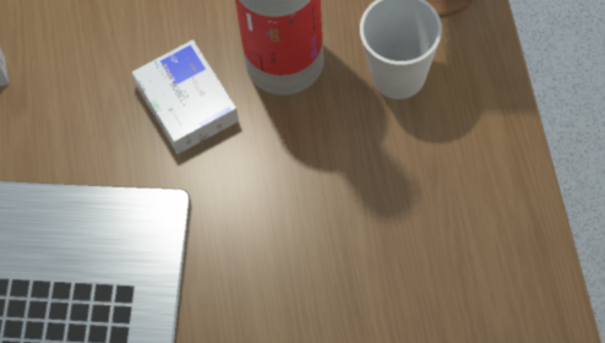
Prompt: Estimate the distance from the camera to point <518, 17>. (Unit: m) No need to be exact. Format: JSON
Response: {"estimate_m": 2.2}

Prompt: What's the as-the-crow-flies distance from point <203, 121> to point <526, 161>? (Unit: m) No need to be exact. Format: JSON
Response: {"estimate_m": 0.3}

Prompt: What's the camera depth reading for point <31, 130>? (Unit: m) No need to be exact. Format: JSON
Response: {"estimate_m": 1.4}

Prompt: From this vantage point, how far off is point <430, 147>? (Unit: m) No need to be exact. Format: JSON
Response: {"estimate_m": 1.3}

Prompt: Judge whether point <121, 301> lies more than 0.7 m away from the camera. Format: JSON
Response: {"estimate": true}

Prompt: What's the camera's distance to point <203, 121>? (Unit: m) No need to be exact. Format: JSON
Response: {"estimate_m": 1.3}

Prompt: Checking: how far is point <526, 161> from my camera right now? (Unit: m) No need to be exact. Format: JSON
Response: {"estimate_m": 1.3}

